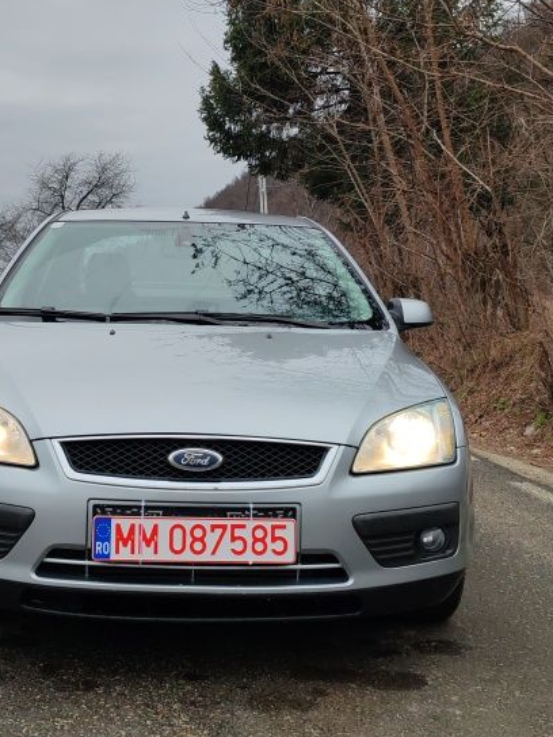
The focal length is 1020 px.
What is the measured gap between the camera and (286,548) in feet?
8.69

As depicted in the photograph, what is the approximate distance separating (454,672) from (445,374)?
956 centimetres

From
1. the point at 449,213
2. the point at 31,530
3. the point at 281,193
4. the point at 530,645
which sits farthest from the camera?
the point at 281,193

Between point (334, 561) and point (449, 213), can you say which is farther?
point (449, 213)

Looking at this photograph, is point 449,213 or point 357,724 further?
point 449,213

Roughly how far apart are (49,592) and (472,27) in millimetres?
7809

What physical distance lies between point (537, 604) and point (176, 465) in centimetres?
171

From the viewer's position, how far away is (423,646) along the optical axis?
324cm

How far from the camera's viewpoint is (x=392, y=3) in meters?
11.4

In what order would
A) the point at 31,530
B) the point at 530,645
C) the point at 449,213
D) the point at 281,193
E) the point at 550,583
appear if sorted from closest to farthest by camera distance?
the point at 31,530, the point at 530,645, the point at 550,583, the point at 449,213, the point at 281,193

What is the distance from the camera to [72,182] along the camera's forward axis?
184 ft

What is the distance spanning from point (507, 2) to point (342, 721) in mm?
7792

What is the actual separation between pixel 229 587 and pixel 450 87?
1065 centimetres

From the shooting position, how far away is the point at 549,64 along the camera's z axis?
8663 mm

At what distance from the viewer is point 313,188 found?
59.0 feet

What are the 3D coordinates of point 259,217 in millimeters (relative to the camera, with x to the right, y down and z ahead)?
(-77, -694, 4640)

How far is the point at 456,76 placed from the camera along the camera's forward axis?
9.65m

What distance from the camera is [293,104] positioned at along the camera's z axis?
14073 millimetres

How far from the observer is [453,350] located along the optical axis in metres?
12.5

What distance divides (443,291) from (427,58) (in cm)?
319

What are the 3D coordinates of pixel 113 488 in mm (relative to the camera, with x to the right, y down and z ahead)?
(-416, 302, 2603)

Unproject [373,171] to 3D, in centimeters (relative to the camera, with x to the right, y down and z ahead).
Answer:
(130, -266, 1368)

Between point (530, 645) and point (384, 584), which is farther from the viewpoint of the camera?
point (530, 645)
